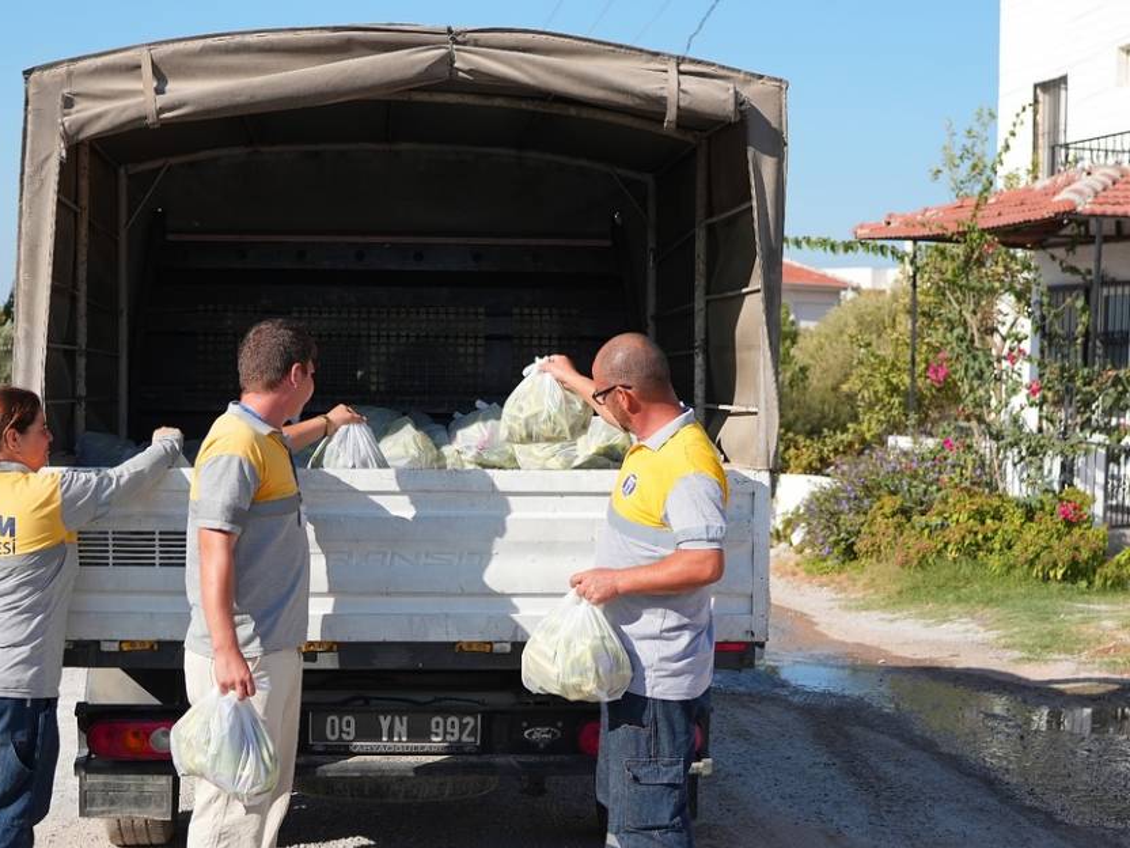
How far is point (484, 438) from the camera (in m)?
5.891
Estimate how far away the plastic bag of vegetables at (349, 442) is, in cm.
516.0
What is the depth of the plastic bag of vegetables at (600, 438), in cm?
540.6
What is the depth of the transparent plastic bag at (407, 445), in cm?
561.3
